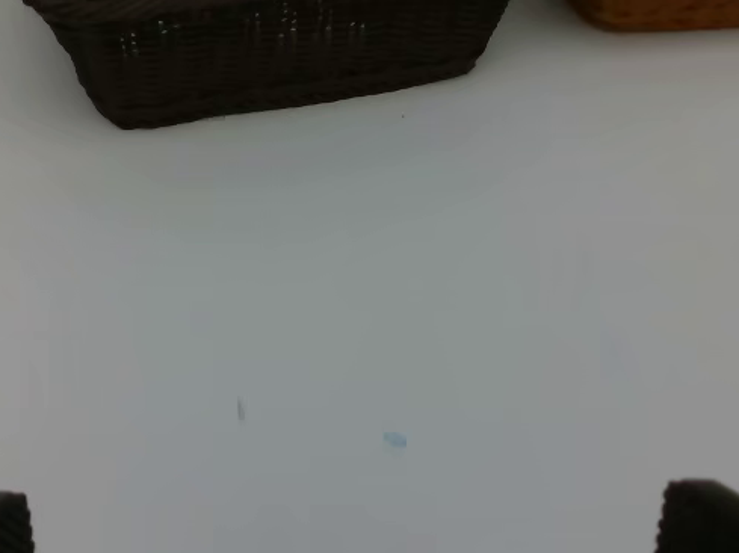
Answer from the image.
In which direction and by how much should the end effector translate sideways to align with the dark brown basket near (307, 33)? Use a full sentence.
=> The horizontal offset in the image from the tool tip to the dark brown basket near (307, 33) is 7 mm left.
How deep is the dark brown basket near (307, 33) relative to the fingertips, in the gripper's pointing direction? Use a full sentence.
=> Along the gripper's pointing direction, the dark brown basket near (307, 33) lies ahead of the fingertips by 417 mm.
